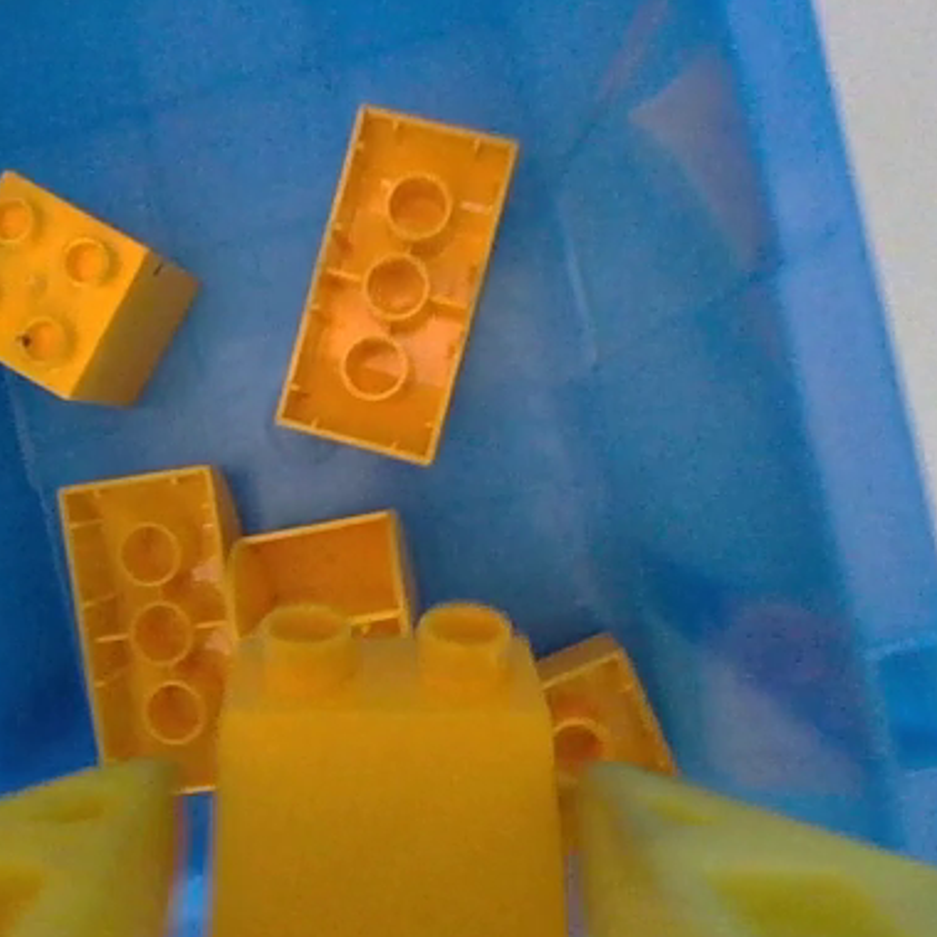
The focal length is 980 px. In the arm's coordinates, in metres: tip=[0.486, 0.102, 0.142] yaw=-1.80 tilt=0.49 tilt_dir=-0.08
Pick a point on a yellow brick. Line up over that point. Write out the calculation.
Yellow brick: pixel (55, 292)
Spot straight below the gripper: (380, 807)
Gap right in the image ≈ -0.064 m
Gap up in the image ≈ 0.065 m
Image right, in the arm's axes = (cos(yaw), sin(yaw)) = (cos(-1.80), sin(-1.80)) = (-0.227, -0.974)
Image up, in the arm's axes = (-sin(yaw), cos(yaw)) = (0.974, -0.227)
Move = gap right · image right + gap up · image up = -0.064 · (-0.227, -0.974) + 0.065 · (0.974, -0.227) = (0.078, 0.048) m
Goal = tip + move = (0.486, 0.102) + (0.078, 0.048) = (0.564, 0.150) m
Distance to move = √(0.078² + 0.048²) = 0.092 m
Already lined up (within 0.02 m)? 0.092 ≥ 0.02, so no
